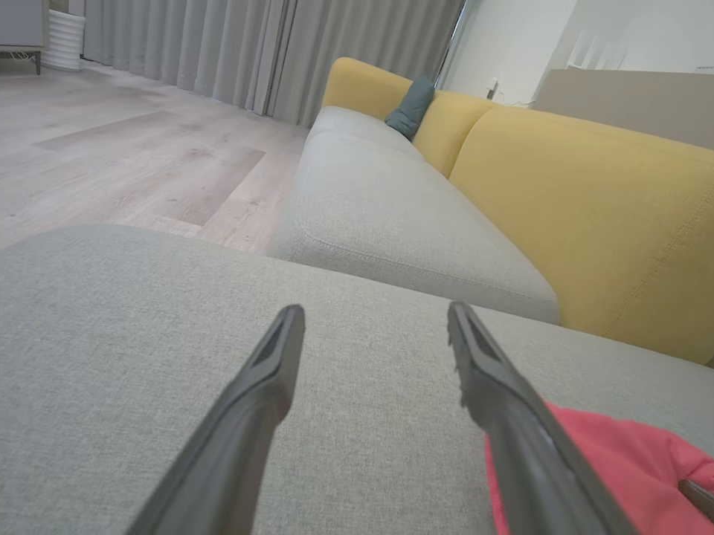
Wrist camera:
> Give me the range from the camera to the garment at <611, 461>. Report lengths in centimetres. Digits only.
21.6
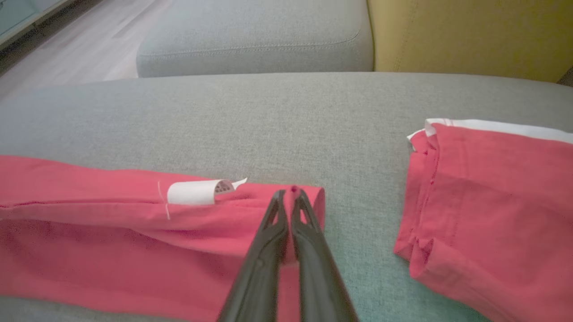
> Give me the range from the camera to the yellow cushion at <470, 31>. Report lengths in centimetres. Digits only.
30.8
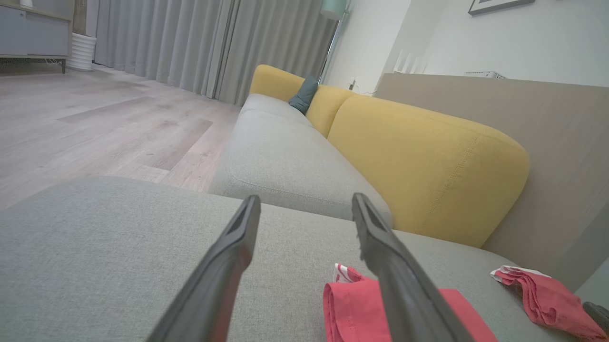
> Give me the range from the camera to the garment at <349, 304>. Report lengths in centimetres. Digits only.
22.2
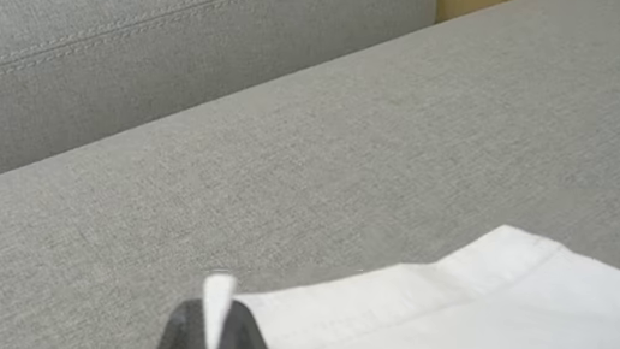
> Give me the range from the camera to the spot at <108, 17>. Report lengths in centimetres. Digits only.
38.3
